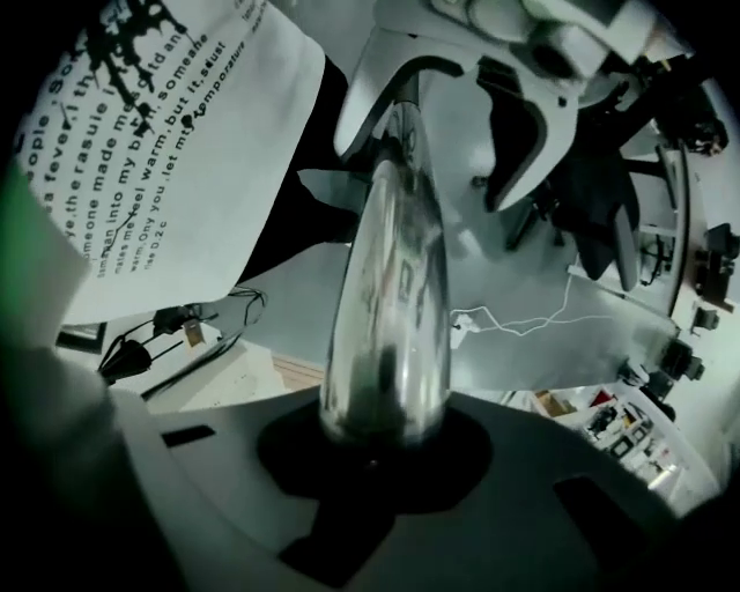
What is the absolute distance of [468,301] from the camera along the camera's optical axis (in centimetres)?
96.2

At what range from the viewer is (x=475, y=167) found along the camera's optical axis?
0.748m

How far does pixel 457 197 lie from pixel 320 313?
106.7cm

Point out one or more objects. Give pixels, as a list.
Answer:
- chrome wand (387, 288)

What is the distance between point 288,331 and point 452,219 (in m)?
1.297

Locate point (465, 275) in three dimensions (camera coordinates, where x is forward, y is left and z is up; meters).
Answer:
(0.925, -0.502, 0.103)

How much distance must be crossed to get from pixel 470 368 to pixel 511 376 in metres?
0.397

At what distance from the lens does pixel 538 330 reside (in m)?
0.950

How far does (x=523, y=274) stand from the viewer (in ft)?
2.874

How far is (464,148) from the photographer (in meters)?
0.732

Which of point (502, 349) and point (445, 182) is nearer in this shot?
point (445, 182)

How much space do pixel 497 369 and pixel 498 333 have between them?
1.003 ft

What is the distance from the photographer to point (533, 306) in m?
0.916

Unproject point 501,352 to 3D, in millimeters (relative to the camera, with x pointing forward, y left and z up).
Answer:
(1022, -856, -401)

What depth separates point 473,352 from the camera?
104.2cm

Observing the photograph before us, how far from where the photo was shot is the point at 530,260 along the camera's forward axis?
84.8 cm

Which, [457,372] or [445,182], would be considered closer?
[445,182]
